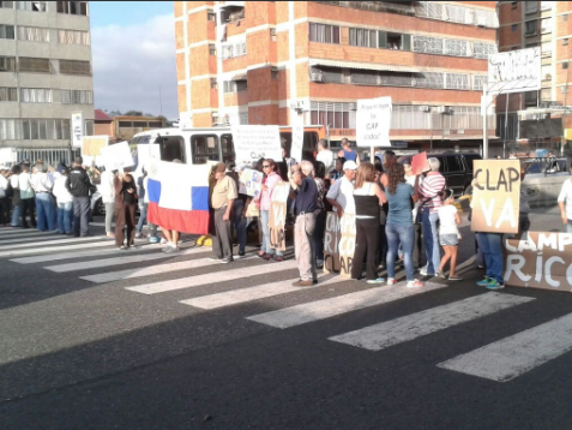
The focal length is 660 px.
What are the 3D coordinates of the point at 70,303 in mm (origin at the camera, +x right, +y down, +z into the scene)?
(-2921, 1194, 8961)

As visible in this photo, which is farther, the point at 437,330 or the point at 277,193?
the point at 277,193

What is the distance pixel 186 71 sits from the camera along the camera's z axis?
6496 centimetres

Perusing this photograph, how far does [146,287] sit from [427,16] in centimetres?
5191

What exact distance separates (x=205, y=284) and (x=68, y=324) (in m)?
2.67

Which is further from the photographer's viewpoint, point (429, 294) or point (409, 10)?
point (409, 10)

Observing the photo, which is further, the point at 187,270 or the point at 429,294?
the point at 187,270

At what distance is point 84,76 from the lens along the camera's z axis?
208 ft

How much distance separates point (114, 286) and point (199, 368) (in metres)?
4.37

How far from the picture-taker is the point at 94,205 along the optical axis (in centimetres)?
2139

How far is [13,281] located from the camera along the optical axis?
10.6 meters

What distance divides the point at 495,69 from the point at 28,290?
40.5 ft

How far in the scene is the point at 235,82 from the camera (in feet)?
186

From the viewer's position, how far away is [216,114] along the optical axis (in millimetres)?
61625

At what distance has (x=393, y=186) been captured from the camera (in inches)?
372

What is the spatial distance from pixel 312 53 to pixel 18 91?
28.4m

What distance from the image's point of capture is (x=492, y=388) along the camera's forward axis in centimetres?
545

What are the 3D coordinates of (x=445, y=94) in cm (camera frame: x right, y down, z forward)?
(1413, -1067, 5775)

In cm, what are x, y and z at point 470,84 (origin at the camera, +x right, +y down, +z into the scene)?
(1695, -1194, 5980)

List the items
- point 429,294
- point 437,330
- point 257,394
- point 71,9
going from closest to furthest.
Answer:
point 257,394
point 437,330
point 429,294
point 71,9

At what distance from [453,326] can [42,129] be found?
199ft

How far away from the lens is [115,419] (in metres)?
4.94

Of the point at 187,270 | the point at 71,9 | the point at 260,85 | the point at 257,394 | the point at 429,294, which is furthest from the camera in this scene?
the point at 71,9
